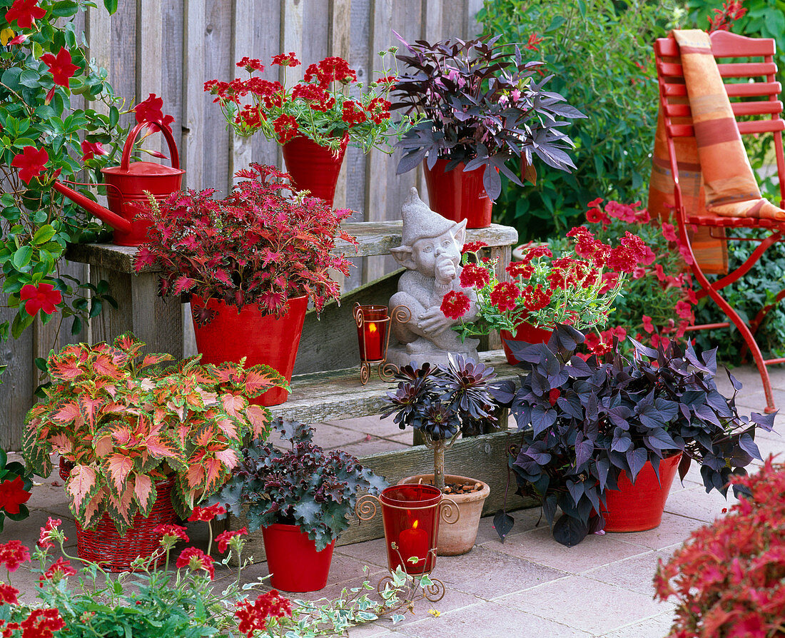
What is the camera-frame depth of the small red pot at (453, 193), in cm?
660.9
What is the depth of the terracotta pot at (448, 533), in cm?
543.7
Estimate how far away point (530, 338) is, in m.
6.25
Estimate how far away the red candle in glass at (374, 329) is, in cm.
596.5
